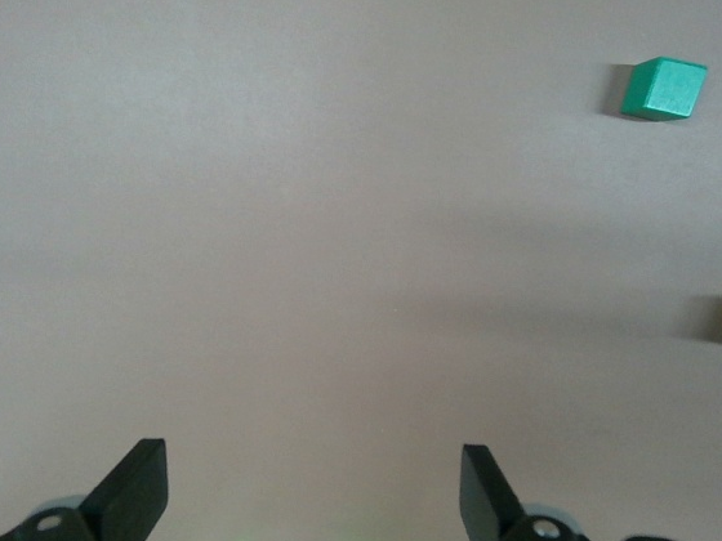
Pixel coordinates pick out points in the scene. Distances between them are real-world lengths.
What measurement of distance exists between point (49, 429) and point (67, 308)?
0.589ft

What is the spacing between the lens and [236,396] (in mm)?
637

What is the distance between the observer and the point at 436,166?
1.878ft

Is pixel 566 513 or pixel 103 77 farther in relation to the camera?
pixel 566 513

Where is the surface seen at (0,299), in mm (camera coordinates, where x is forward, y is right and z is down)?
(614, -458, 37)

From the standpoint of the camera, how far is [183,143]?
57.1 cm

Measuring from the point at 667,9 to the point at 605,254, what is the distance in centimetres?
26.1

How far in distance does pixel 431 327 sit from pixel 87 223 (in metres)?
0.436

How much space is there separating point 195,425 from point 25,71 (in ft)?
1.541

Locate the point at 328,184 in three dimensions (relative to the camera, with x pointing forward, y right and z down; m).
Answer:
(0.579, -0.038, -0.098)

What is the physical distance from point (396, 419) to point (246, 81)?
0.445m

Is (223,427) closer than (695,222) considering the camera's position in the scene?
No

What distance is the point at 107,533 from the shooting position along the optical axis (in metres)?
0.112

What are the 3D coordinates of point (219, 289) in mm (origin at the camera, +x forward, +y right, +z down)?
(607, -173, 23)

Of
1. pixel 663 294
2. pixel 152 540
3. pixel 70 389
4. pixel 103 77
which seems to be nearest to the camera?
pixel 103 77

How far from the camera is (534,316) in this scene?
1.995 ft

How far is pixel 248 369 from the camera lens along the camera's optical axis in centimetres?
62.9

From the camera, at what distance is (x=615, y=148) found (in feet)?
1.855

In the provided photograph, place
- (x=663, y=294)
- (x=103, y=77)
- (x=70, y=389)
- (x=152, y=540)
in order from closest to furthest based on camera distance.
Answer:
(x=103, y=77) → (x=663, y=294) → (x=70, y=389) → (x=152, y=540)

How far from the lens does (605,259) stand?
592mm

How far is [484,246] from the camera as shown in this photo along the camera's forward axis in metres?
0.591

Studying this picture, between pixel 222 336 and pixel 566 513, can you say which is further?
pixel 566 513

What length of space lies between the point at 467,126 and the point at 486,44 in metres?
0.086
